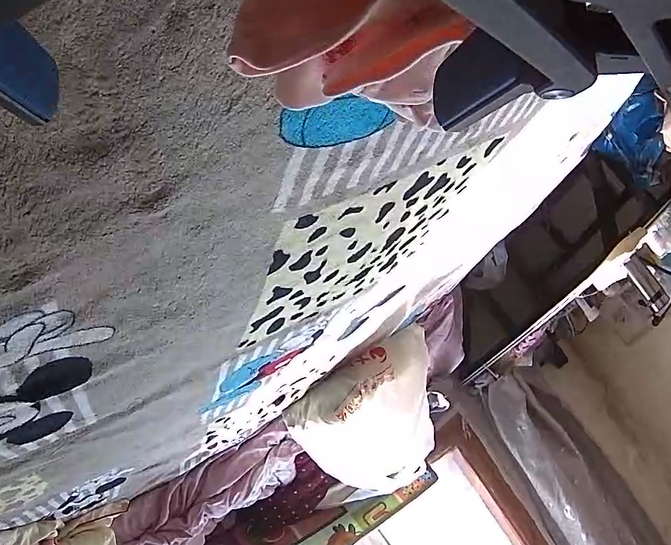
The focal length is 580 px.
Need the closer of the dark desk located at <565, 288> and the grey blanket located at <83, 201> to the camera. grey blanket
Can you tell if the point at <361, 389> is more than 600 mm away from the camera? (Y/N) Y.
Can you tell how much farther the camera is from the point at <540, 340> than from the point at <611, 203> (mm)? 483
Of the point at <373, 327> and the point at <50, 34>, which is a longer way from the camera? point at <373, 327>
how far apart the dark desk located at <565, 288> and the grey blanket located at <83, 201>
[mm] 1620
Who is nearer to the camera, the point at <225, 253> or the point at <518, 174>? point at <225, 253>
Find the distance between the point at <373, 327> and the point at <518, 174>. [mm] 408
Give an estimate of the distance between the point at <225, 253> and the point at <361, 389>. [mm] 830
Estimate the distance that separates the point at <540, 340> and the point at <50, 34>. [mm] 2035
